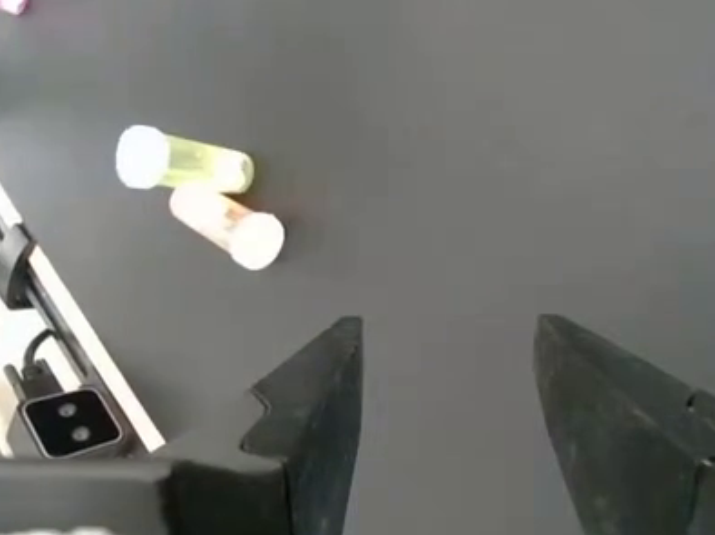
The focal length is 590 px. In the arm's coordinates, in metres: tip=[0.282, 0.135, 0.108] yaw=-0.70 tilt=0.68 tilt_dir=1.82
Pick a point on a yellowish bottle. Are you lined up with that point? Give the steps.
Yellowish bottle: pixel (160, 160)
Going straight down, the gripper lands at: (604, 294)
Offset right in the image ≈ -0.167 m
Offset up in the image ≈ 0.054 m
Image right, in the arm's axes = (cos(yaw), sin(yaw)) = (cos(-0.70), sin(-0.70)) = (0.765, -0.644)
Image up, in the arm's axes = (-sin(yaw), cos(yaw)) = (0.644, 0.765)
Move = offset right · image right + offset up · image up = -0.167 · (0.765, -0.644) + 0.054 · (0.644, 0.765) = (-0.093, 0.149) m
New position = tip + move = (0.282, 0.135) + (-0.093, 0.149) = (0.189, 0.284) m
Length of the move = √((-0.093)² + 0.149²) = 0.176 m
Lined up (within 0.02 m)? 0.176 ≥ 0.02, so no
